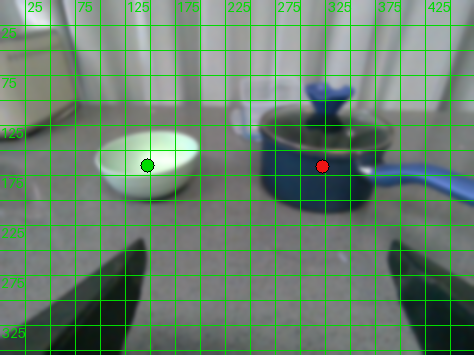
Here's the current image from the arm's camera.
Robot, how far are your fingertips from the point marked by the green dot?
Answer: 14.9 inches
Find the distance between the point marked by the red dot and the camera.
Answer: 12.8 inches
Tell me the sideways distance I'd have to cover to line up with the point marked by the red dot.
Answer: 3.4 inches right
